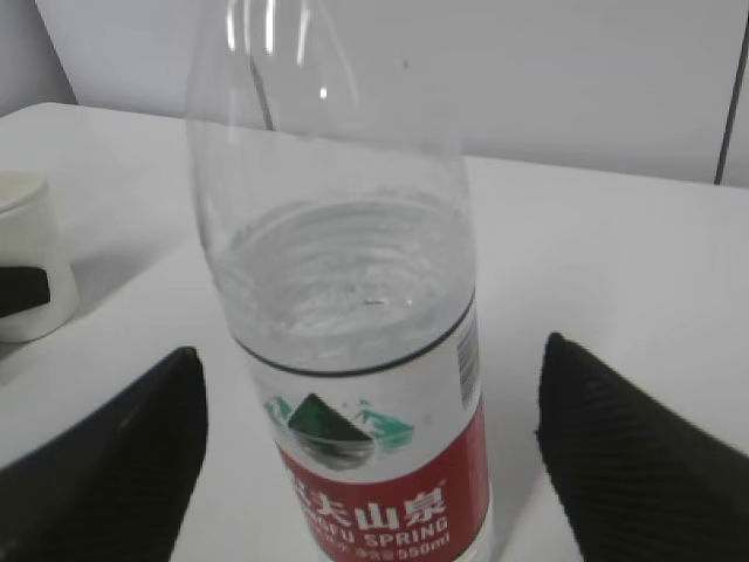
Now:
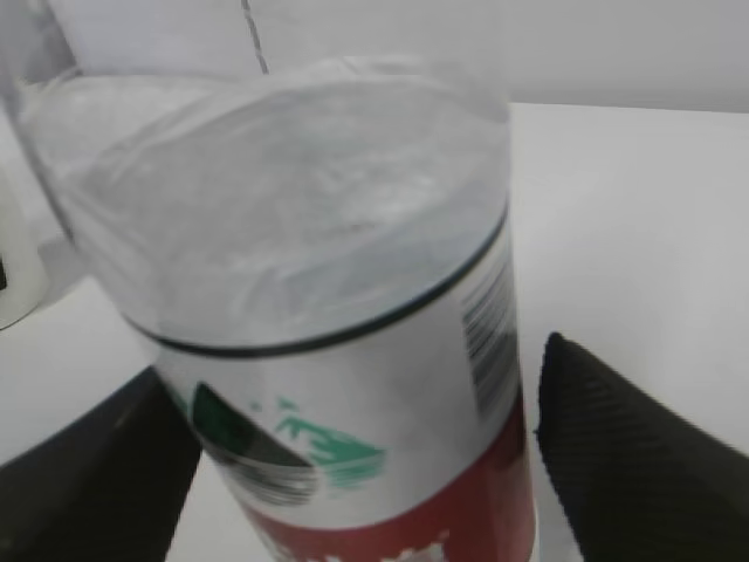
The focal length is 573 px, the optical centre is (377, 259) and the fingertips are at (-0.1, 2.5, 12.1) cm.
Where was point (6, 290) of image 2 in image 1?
[48, 304]
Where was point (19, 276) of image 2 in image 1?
[58, 291]
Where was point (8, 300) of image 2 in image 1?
[49, 312]
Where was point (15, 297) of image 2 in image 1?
[54, 310]
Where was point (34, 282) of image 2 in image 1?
[68, 297]
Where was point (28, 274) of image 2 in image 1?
[64, 289]
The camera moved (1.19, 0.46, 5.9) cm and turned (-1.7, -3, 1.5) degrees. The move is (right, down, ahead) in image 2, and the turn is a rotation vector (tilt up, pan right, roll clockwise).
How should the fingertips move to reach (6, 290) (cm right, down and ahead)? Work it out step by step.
Same point in image 1: (48, 304)
Lens distortion: small
With the camera's turn undone = (48, 304) rotated by (1.7, 3, -1.5) degrees = (88, 294)
Disparity in x = 88 - 6 = 82 px
Pixels from centre = 88 - 377 = -289 px
Depth = (focal length × move right - pixels from centre × move ahead) / disparity = (573 × 1.19 - (-289) × 5.9) / 82 = (681.87 - (-1705.1)) / 82 = 2386.97 / 82 = 29.1 cm
Right of the camera ≈ -18.6 cm
Down from the camera ≈ 1.6 cm
From the fingertips = (right, down, depth) - fingertips = (-18.6, 1.6, 29.1) - (-0.1, 2.5, 12.1) = (-18.5, -0.9, 17.0) cm
Is that point where the fingertips would close? no
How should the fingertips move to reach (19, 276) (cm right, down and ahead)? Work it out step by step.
Same point in image 1: (58, 291)
Lens distortion: small
With the camera's turn undone = (58, 291) rotated by (1.7, 3, -1.5) degrees = (97, 281)
Disparity in x = 97 - 19 = 78 px
Pixels from centre = 97 - 377 = -280 px
Depth = (focal length × move right - pixels from centre × move ahead) / disparity = (573 × 1.19 - (-280) × 5.9) / 78 = (681.87 - (-1652)) / 78 = 2333.87 / 78 = 29.9 cm
Right of the camera ≈ -18.5 cm
Down from the camera ≈ 0.9 cm
From the fingertips = (right, down, depth) - fingertips = (-18.5, 0.9, 29.9) - (-0.1, 2.5, 12.1) = (-18.4, -1.6, 17.8) cm
Is that point where the fingertips would close? no
